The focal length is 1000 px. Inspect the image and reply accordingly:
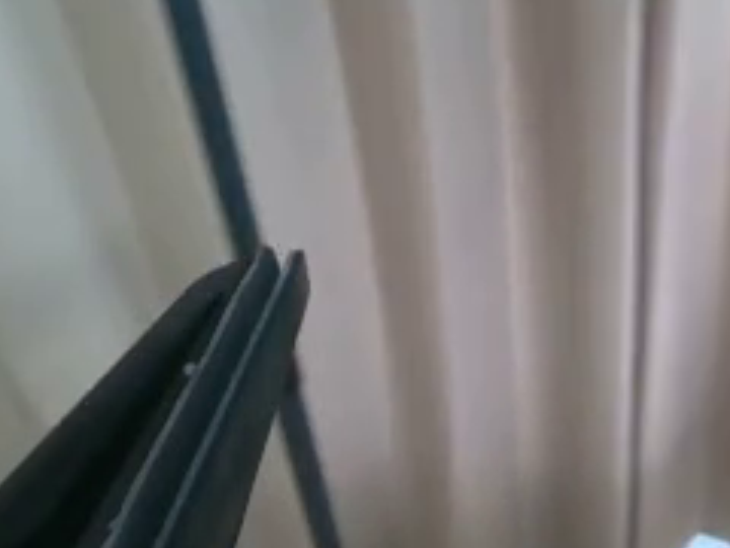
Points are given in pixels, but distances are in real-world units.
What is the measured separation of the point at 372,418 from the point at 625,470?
0.308 meters

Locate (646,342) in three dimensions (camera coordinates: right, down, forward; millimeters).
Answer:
(302, 73, 1037)

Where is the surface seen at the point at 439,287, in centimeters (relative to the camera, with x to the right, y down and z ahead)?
(7.8, 1.4, 101.0)

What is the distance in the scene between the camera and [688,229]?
0.976 meters

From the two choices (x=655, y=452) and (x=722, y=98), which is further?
(x=655, y=452)

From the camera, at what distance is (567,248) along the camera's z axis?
997 mm

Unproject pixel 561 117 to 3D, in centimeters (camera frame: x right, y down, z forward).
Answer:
(18.1, -14.4, 90.6)

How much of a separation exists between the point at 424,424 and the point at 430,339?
0.134 metres

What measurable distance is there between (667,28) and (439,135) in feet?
0.738

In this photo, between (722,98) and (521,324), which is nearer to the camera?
(722,98)

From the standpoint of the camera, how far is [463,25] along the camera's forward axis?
2.841 ft

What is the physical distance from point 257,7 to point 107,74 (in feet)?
0.460

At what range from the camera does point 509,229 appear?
101.9 cm

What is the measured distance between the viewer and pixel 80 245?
1011 mm

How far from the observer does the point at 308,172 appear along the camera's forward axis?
3.135ft

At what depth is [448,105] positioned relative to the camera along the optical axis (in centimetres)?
90.5

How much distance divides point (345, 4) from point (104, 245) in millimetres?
340

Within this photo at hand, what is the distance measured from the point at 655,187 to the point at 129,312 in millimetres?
537

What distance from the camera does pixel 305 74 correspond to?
2.933ft

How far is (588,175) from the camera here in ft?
3.021
